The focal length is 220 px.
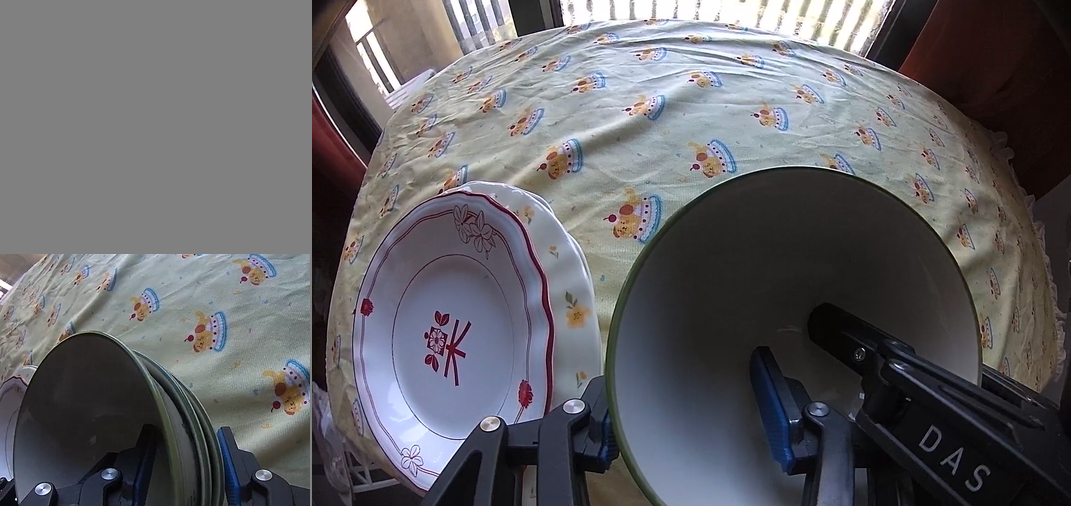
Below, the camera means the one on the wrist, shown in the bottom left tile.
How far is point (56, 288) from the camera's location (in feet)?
1.131

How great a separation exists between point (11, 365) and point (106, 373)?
1.163 feet

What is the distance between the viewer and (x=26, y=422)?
0.411 feet

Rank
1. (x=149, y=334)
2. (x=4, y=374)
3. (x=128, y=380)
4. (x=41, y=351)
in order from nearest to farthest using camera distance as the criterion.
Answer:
(x=128, y=380), (x=149, y=334), (x=41, y=351), (x=4, y=374)

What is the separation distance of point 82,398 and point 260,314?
144 millimetres

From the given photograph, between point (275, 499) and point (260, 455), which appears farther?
point (260, 455)

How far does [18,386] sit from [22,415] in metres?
0.127

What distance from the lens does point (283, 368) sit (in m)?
0.137

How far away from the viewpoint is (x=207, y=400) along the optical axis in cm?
16.1

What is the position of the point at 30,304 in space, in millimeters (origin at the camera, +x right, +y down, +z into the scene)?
(-267, -153, 396)

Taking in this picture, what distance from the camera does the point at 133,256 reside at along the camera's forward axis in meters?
0.252

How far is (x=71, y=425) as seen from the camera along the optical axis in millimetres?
136

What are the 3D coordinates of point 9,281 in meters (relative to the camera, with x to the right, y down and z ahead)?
(-1.789, -1.137, 2.055)

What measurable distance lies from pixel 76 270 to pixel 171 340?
0.829 feet

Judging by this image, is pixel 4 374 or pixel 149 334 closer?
pixel 149 334

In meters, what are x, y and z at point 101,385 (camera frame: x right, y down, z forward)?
(-0.031, 0.003, 0.124)

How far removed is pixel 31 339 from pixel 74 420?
0.278 m

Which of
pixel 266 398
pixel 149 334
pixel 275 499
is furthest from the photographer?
pixel 149 334

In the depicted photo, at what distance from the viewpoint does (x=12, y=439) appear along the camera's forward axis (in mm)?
254

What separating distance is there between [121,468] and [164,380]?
4.0 centimetres

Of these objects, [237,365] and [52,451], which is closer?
[52,451]

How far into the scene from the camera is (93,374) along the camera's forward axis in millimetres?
120

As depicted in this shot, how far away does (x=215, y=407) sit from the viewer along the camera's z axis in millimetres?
157
